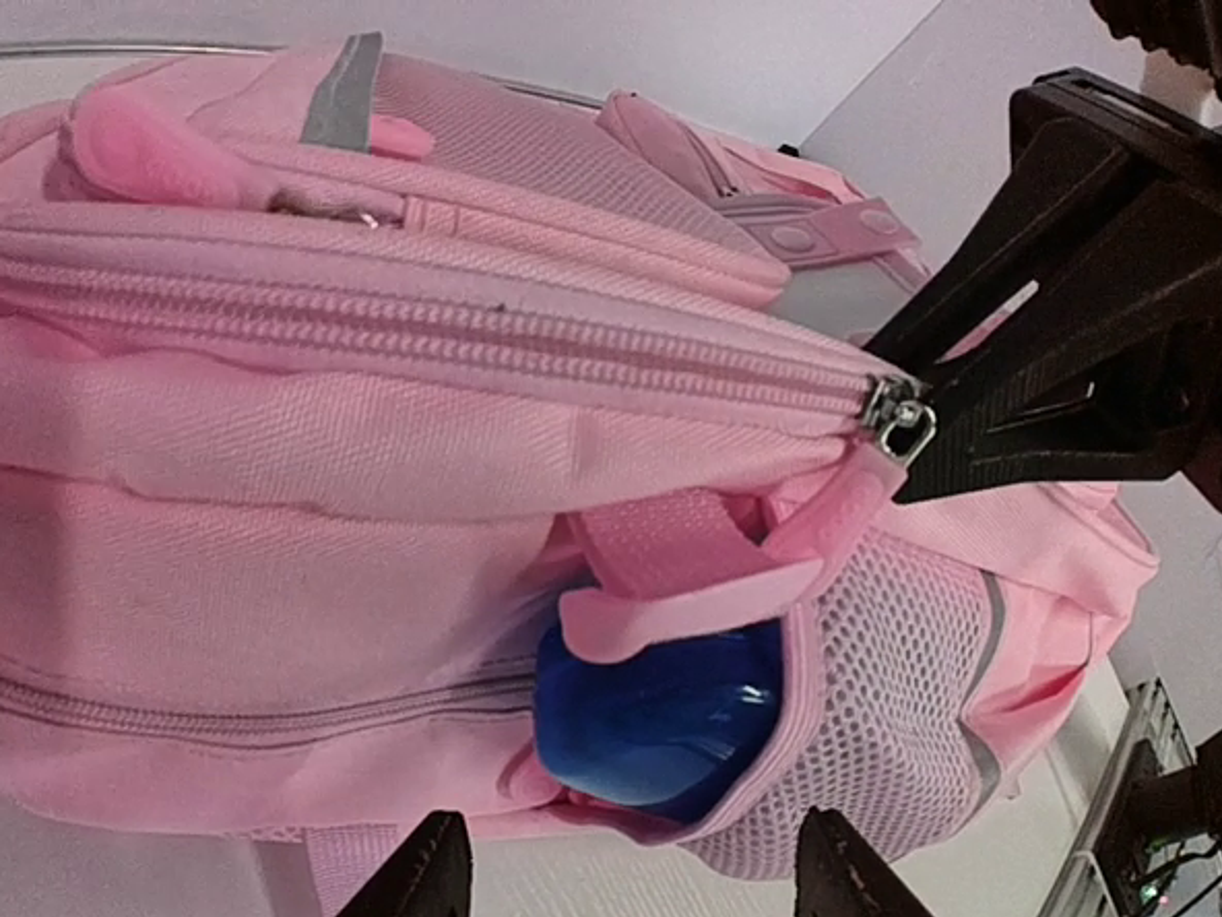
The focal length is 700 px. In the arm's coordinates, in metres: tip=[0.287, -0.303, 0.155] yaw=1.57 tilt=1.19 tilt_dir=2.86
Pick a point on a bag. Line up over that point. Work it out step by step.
Bag: at (393, 376)
Going straight down, the gripper lands at: (380, 878)
Offset right in the picture ≈ -0.054 m
Offset up in the picture ≈ 0.038 m
Picture right, in the arm's axes = (cos(yaw), sin(yaw)) = (cos(1.57), sin(1.57)) = (0.001, 1.000)
Picture up, in the arm's axes = (-sin(yaw), cos(yaw)) = (-1.000, 0.001)
Move = offset right × picture right + offset up × picture up = -0.054 × (0.001, 1.000) + 0.038 × (-1.000, 0.001) = (-0.038, -0.054) m
Goal = tip + move = (0.287, -0.303) + (-0.038, -0.054) = (0.249, -0.357) m
Length of the move = √((-0.038)² + (-0.054)²) = 0.066 m
Lined up before the move (within 0.02 m)? 0.066 ≥ 0.02, so no
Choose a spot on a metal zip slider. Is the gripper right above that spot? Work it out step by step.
Metal zip slider: at (896, 414)
Going straight down, the gripper lands at: (380, 878)
Offset right in the picture ≈ 0.015 m
Offset up in the picture ≈ 0.055 m
Picture right, in the arm's axes = (cos(yaw), sin(yaw)) = (cos(1.57), sin(1.57)) = (0.001, 1.000)
Picture up, in the arm's axes = (-sin(yaw), cos(yaw)) = (-1.000, 0.001)
Move = offset right × picture right + offset up × picture up = 0.015 × (0.001, 1.000) + 0.055 × (-1.000, 0.001) = (-0.055, 0.015) m
Goal = tip + move = (0.287, -0.303) + (-0.055, 0.015) = (0.232, -0.288) m
Length of the move = √((-0.055)² + 0.015²) = 0.057 m
Lined up (within 0.02 m)? 0.057 ≥ 0.02, so no
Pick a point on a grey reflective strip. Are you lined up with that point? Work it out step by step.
Grey reflective strip: at (987, 765)
Going straight down, the gripper lands at: (380, 878)
Offset right in the picture ≈ 0.105 m
Offset up in the picture ≈ 0.022 m
Picture right, in the arm's axes = (cos(yaw), sin(yaw)) = (cos(1.57), sin(1.57)) = (0.001, 1.000)
Picture up, in the arm's axes = (-sin(yaw), cos(yaw)) = (-1.000, 0.001)
Move = offset right × picture right + offset up × picture up = 0.105 × (0.001, 1.000) + 0.022 × (-1.000, 0.001) = (-0.022, 0.105) m
Goal = tip + move = (0.287, -0.303) + (-0.022, 0.105) = (0.265, -0.198) m
Length of the move = √((-0.022)² + 0.105²) = 0.107 m
Lined up (within 0.02 m)? 0.107 ≥ 0.02, so no
